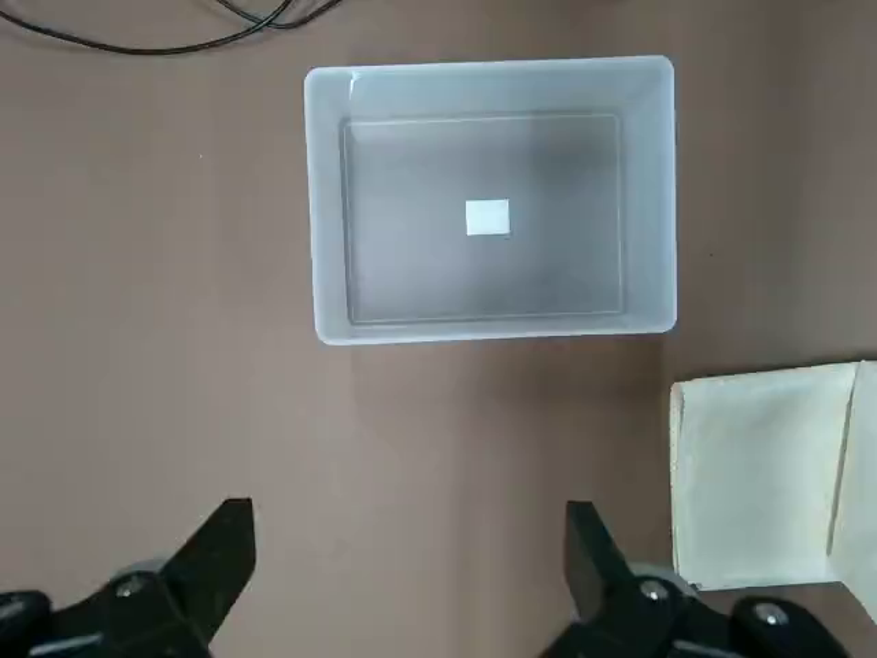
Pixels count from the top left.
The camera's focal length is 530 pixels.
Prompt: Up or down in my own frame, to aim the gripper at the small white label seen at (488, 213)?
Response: Up

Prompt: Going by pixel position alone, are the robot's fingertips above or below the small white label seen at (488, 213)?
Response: Below

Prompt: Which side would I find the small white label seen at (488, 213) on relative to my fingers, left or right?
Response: right

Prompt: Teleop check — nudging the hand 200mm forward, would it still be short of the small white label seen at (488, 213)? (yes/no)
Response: Yes

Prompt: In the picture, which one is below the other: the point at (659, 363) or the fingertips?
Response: The fingertips

